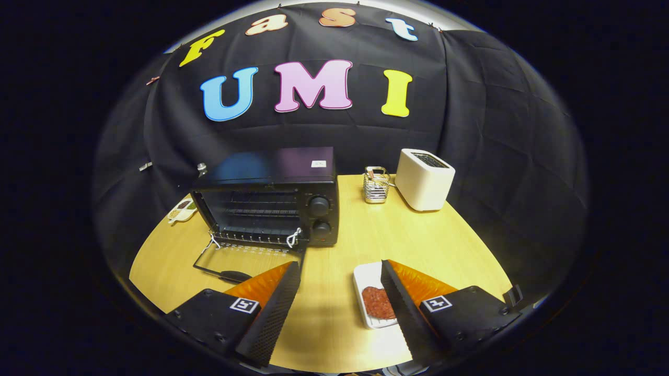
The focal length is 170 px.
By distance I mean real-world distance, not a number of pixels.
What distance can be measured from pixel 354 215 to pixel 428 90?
86.9cm

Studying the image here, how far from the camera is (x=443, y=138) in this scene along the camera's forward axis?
32.65 inches

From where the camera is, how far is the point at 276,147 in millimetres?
748

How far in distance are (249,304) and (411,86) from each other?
3.305 feet

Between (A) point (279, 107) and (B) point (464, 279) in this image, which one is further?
(A) point (279, 107)

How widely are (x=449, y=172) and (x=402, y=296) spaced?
45.0 cm

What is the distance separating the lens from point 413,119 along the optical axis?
761 millimetres

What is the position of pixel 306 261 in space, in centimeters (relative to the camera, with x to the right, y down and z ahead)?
(-7.2, 16.8, 34.5)

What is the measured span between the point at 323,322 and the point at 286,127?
811mm

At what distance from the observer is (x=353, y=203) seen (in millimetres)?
538

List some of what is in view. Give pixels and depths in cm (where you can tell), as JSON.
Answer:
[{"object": "black toaster oven", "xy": [272, 201], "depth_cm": 46.9}, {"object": "white pop-up toaster", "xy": [425, 179], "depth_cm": 43.0}, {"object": "small wire rack holder", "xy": [376, 185]}, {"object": "white rectangular dish", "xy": [368, 275], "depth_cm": 27.2}, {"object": "wooden table", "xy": [365, 235], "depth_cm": 41.5}]

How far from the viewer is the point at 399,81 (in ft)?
2.062

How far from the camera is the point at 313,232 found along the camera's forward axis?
350 mm

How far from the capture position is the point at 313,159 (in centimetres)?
38.0

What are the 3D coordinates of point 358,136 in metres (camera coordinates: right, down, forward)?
(0.091, -0.323, 0.776)

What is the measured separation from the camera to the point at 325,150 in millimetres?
445

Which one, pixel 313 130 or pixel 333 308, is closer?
pixel 333 308

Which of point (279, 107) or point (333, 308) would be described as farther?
point (279, 107)
